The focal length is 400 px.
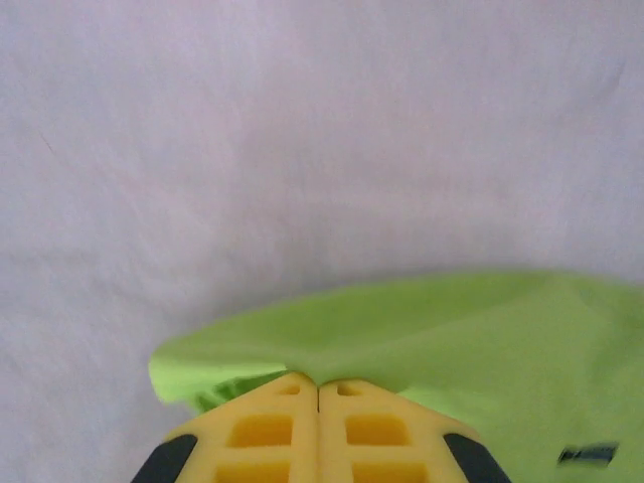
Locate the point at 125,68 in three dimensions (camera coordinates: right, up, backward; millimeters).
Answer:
(-107, 98, -220)

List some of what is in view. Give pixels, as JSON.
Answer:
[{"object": "green fabric", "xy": [423, 333]}]

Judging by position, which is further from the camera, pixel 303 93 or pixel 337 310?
pixel 303 93

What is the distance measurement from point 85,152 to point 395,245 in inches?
7.16

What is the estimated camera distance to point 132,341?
0.219 meters

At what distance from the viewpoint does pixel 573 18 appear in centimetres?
23.0

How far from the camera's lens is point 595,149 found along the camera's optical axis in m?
0.229

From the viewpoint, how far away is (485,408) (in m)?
0.184

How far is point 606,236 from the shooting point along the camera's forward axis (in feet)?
0.752

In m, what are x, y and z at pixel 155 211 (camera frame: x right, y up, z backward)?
(-0.090, 0.017, -0.220)

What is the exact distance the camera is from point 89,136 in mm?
219

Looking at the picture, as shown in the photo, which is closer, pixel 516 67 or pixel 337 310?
pixel 337 310

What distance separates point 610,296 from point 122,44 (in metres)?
0.309

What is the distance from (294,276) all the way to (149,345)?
0.089 metres

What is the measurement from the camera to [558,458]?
20.4 cm

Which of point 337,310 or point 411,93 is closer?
point 337,310

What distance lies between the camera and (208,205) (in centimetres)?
22.1

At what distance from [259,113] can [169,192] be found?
0.220ft
